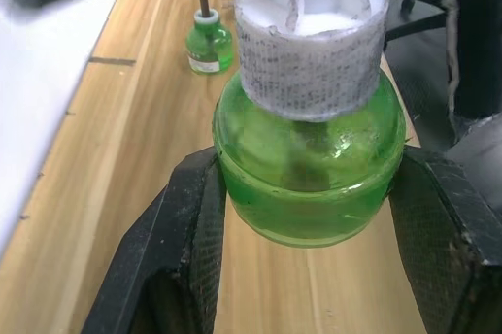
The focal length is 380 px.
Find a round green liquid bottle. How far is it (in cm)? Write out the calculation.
Location: (308, 184)
Edge pixels: (219, 159), (400, 161)
Size in pixels = sqrt((400 - 219)^2 + (161 - 159)^2) = 181 px
Physical size ≈ 3.8 cm
Distance from the camera = focal length * physical size / size in pixels = 380 * 3.8 / 181 = 8.0 cm
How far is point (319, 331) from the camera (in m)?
0.204
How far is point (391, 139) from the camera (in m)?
0.076
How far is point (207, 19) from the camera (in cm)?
32.7
